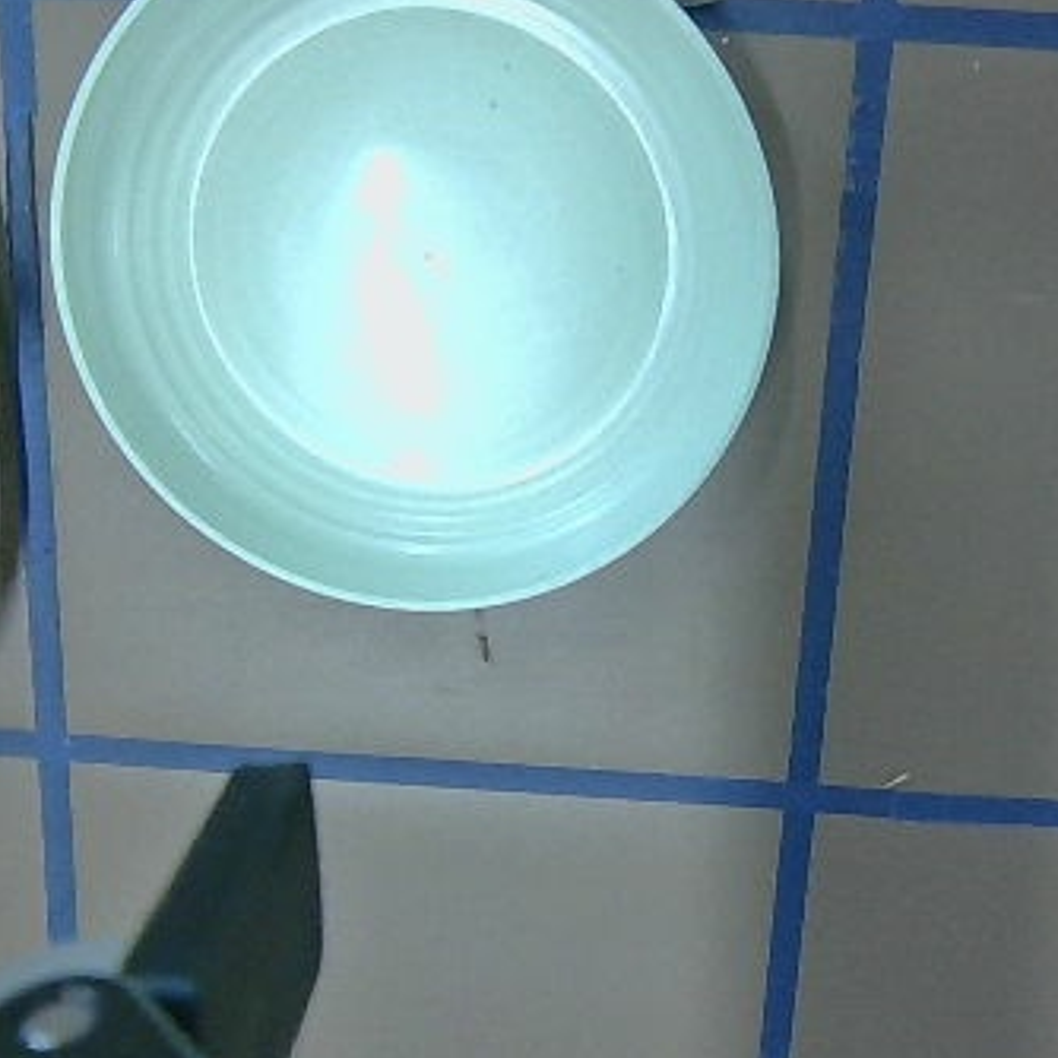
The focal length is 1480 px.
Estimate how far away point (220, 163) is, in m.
0.410
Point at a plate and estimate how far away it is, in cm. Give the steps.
Location: (413, 204)
Endpoints: (52, 245), (777, 245)
Apparent span = 777 - 52 = 725 px
True span ≈ 19.6 cm
Distance from the camera = focal length * true span / apparent span = 1480 * 19.6 / 725 = 40.0 cm
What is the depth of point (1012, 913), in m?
0.477
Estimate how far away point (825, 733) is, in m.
0.461
